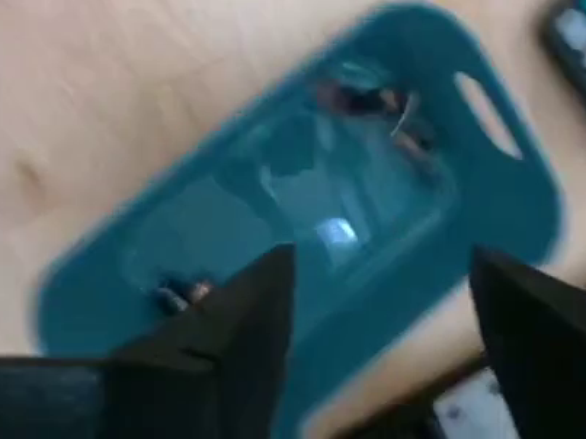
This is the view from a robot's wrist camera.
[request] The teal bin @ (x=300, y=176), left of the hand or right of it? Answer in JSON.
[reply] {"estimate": "left"}
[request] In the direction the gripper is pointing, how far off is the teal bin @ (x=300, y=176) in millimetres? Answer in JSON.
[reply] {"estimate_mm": 147}
